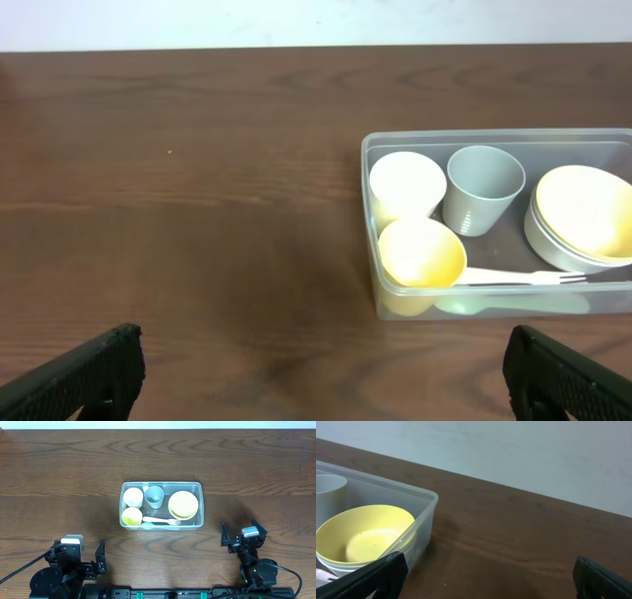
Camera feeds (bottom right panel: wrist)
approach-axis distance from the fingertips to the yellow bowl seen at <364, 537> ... 14.2 cm
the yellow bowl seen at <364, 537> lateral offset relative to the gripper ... left: 18.3 cm
